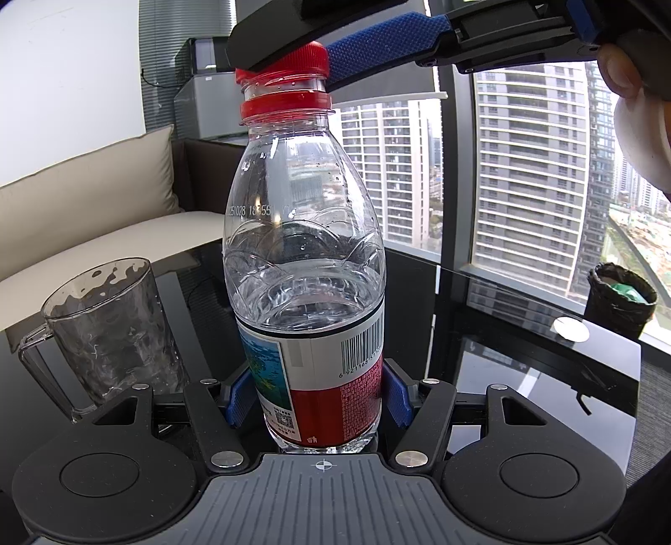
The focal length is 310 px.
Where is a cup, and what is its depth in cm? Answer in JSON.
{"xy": [105, 320], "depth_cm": 13.6}
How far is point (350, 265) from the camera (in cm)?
10.3
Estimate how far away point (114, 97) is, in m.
1.104
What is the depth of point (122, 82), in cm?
109.8
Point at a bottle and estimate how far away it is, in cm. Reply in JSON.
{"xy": [306, 273], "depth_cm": 9.9}
